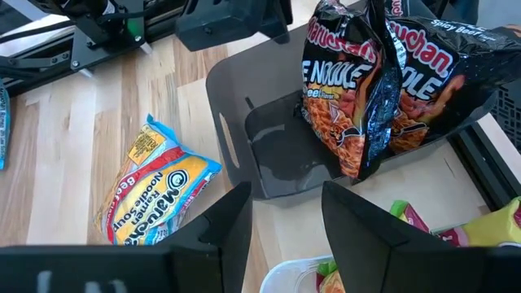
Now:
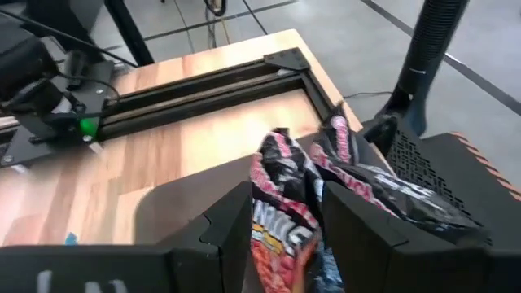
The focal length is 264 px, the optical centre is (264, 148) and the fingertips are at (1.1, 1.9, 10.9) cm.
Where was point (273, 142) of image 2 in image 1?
[327, 7]
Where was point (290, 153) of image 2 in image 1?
[345, 10]
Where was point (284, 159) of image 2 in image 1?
[342, 14]
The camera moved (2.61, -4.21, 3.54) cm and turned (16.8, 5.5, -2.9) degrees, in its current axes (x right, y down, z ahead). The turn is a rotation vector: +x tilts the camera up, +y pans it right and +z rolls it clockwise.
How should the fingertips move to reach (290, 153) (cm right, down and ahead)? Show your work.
Match in image 1: (345, 10)
Lens distortion: small
Corrected for the turn = (345, 10) rotated by (-16.8, -5.5, 2.9) degrees = (316, 103)
Parallax in y = 103 - 153 = -50 px
Pixels from centre = 103 - 148 = -45 px
Depth = (focal length * move down - pixels from centre * move ahead) / parallax = (264 * (-4.21) - (-45) * 3.54) / (-50) = (-1111.44 - (-159.3)) / (-50) = -952.14 / (-50) = 19.0 cm
Right of the camera = (x - centre x) * depth / focal length = (290 - 264) * 19.0 / 264 = 1.9 cm
Down from the camera = (y - centre y) * depth / focal length = (153 - 148) * 19.0 / 264 = 0.4 cm
Offset = (right, down, depth) - fingertips = (1.9, 0.4, 19.0) - (1.1, 1.9, 10.9) = (0.8, -1.5, 8.1) cm
Between the fingers? no
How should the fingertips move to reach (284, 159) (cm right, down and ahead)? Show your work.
Match in image 1: (342, 14)
Lens distortion: small
Corrected for the turn = (342, 14) rotated by (-16.8, -5.5, 2.9) degrees = (313, 106)
Parallax in y = 106 - 159 = -53 px
Pixels from centre = 106 - 148 = -42 px
Depth = (focal length * move down - pixels from centre * move ahead) / parallax = (264 * (-4.21) - (-42) * 3.54) / (-53) = (-1111.44 - (-148.68)) / (-53) = -962.76 / (-53) = 18.2 cm
Right of the camera = (x - centre x) * depth / focal length = (284 - 264) * 18.2 / 264 = 1.4 cm
Down from the camera = (y - centre y) * depth / focal length = (159 - 148) * 18.2 / 264 = 0.8 cm
Offset = (right, down, depth) - fingertips = (1.4, 0.8, 18.2) - (1.1, 1.9, 10.9) = (0.3, -1.1, 7.3) cm
Between the fingers? no
